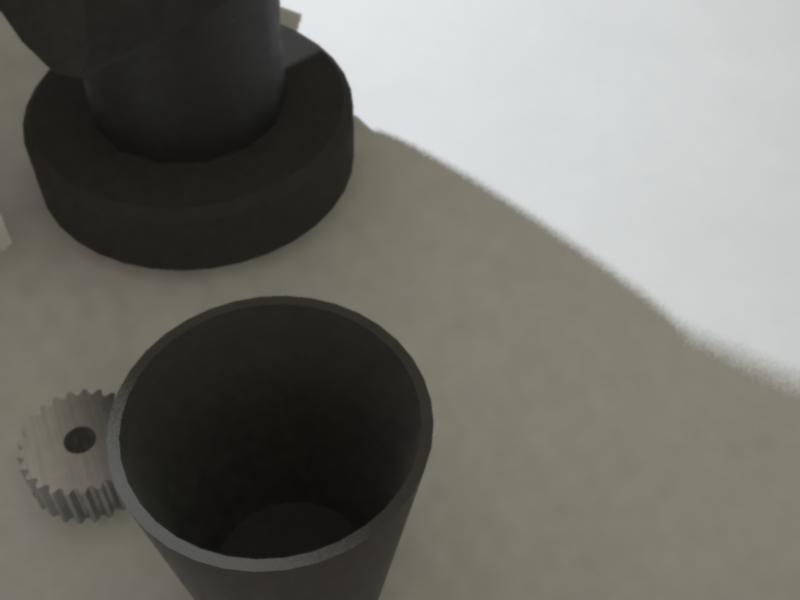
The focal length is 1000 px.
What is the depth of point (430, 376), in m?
0.373
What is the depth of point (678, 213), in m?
0.432
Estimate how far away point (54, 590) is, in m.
0.316
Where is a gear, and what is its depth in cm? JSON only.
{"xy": [60, 462], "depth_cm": 32.4}
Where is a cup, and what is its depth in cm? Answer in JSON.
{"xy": [273, 449], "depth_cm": 31.4}
